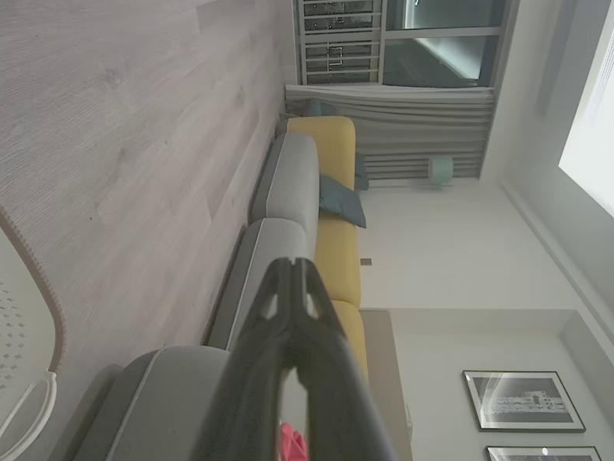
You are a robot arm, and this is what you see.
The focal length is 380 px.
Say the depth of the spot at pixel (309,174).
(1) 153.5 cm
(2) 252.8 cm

(2)

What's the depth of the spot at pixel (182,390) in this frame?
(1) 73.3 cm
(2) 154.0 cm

(1)

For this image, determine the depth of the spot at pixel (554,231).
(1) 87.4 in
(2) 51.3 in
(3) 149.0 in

(3)

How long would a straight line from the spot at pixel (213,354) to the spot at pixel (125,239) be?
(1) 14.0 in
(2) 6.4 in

(1)

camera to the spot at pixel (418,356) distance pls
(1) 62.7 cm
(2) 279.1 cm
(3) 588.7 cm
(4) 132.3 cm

(2)

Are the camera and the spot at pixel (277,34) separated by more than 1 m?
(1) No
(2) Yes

(2)

